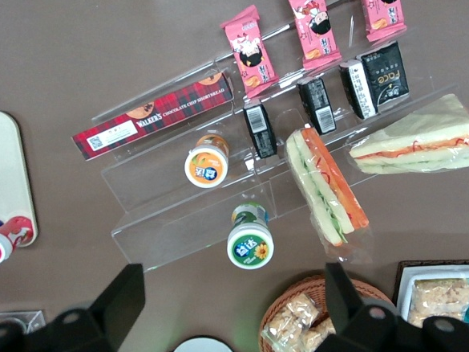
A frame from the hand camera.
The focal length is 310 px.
the sandwich at (438, 138) left/right of gripper:
right
the sandwich at (438, 138) up/down offset (gripper frame):
up: 5.3 centimetres
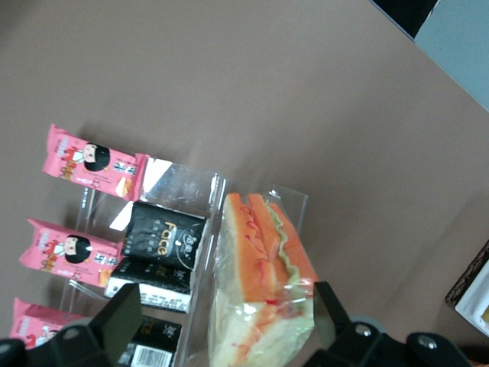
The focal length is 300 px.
the sandwich at (262, 320) left/right of gripper:
right
the sandwich at (262, 320) up/down offset (gripper frame):
down: 1.8 centimetres
